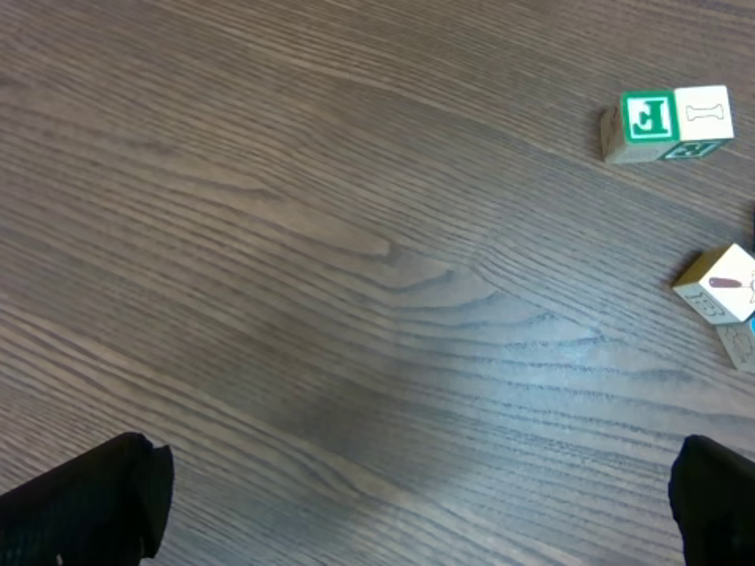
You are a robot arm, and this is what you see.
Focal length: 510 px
Left or right: which way must the jaws travel to line up with the pale wooden cube at (725, 283)? Answer in JSON.

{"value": "right"}

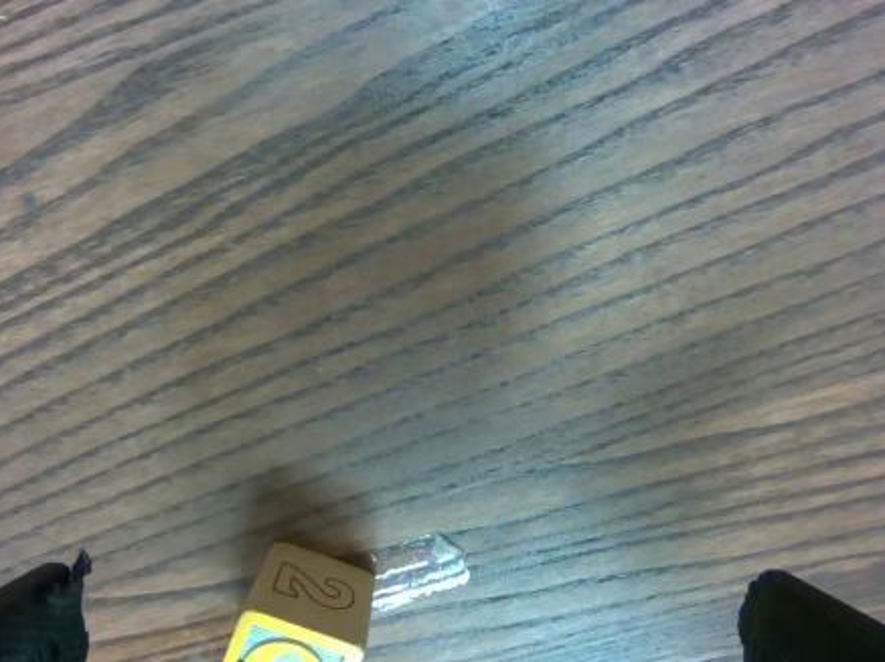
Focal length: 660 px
Left or right: which way must the jaws travel to line up with the yellow cube? Answer in JSON.

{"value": "left"}

